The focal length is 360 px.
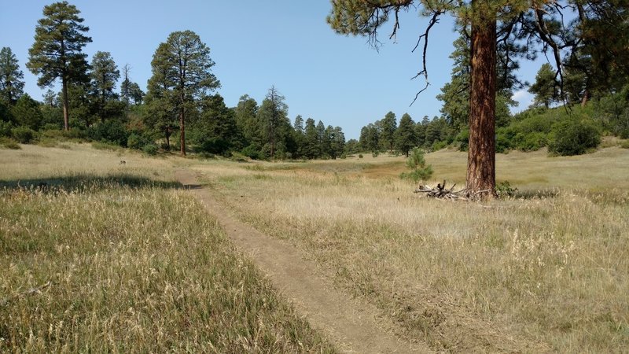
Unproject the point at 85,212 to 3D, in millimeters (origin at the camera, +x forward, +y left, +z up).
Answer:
(8250, 5222, -797)

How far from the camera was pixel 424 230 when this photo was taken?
7402 millimetres

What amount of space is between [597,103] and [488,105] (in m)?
40.7

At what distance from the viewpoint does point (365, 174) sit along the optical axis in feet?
112

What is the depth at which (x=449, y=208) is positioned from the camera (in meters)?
9.54

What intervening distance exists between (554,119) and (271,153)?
44.9m

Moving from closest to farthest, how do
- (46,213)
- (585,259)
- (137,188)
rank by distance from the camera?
(585,259) → (46,213) → (137,188)

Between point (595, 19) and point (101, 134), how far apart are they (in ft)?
160

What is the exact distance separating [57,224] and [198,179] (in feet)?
42.5

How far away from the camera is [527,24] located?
1296 cm

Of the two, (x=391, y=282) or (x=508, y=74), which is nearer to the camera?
(x=391, y=282)

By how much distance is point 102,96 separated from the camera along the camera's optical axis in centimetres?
5756

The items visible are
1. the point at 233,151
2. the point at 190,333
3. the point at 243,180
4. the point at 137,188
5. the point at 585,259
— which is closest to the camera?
the point at 190,333

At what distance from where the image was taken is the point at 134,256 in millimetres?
5746

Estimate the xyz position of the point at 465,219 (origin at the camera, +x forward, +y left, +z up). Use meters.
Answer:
(8.23, -3.44, -0.96)

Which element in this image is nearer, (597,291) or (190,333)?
(190,333)

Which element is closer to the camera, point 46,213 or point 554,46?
point 46,213

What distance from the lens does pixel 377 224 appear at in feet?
25.9

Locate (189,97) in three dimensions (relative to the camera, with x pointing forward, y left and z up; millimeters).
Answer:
(45344, 15705, 9896)

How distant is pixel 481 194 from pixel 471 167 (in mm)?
877

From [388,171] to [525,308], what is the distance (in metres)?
33.8

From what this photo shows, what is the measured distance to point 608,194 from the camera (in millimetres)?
11805

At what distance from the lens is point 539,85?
1384 centimetres
